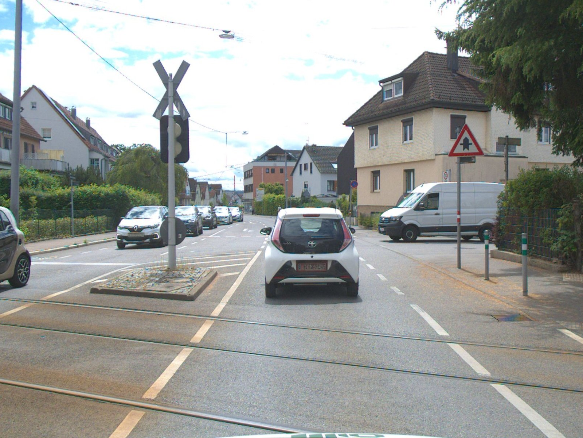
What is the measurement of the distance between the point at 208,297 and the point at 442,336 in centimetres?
437

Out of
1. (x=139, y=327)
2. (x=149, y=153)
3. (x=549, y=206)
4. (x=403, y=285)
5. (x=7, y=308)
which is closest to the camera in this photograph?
(x=139, y=327)

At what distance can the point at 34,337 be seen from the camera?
7244 millimetres

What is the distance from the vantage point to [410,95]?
35.8m

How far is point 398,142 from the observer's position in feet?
120

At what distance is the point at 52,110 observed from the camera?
209 ft

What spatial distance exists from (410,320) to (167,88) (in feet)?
25.2

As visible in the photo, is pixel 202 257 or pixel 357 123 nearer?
pixel 202 257

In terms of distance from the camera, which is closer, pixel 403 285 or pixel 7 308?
pixel 7 308

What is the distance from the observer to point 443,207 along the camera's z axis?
2564 centimetres

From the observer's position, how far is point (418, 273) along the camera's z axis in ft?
44.1

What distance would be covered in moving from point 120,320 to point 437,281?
6.59m

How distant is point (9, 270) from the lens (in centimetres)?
1092

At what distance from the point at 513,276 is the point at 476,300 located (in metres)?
2.95

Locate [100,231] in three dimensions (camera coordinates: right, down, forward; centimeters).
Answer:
(-1132, 73, 3519)

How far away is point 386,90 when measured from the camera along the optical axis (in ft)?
125

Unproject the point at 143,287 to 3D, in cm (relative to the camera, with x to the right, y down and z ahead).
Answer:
(-262, 115, 1052)

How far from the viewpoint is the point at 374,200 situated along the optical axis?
129ft

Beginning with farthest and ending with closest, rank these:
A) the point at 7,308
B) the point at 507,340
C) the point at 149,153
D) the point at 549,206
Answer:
the point at 149,153, the point at 549,206, the point at 7,308, the point at 507,340

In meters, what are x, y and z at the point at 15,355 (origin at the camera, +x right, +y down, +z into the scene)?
(-2.91, 1.37, 6.30)

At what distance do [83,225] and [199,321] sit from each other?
26.0 m

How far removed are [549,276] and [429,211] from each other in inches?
554

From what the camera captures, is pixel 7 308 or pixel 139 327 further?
pixel 7 308
